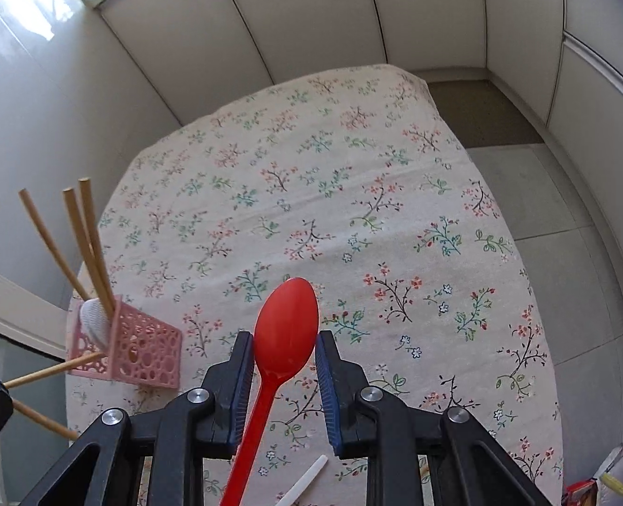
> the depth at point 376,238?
Maybe 28.5 centimeters.
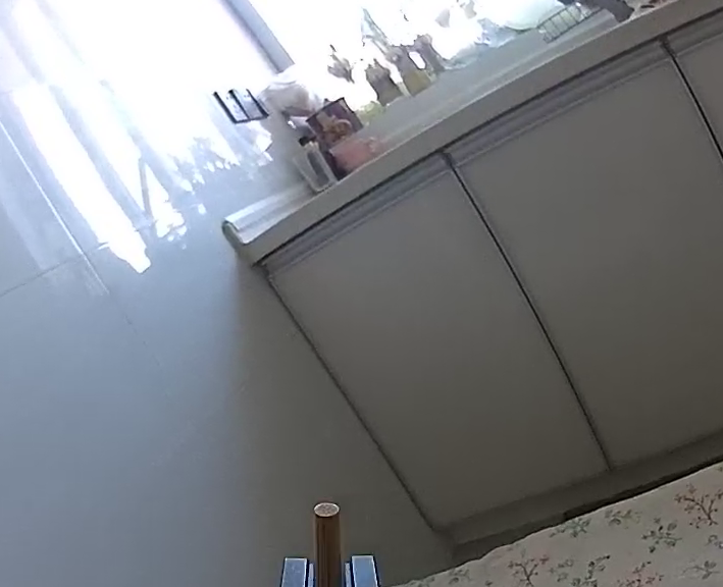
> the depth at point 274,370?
Maybe 106.1 centimeters.
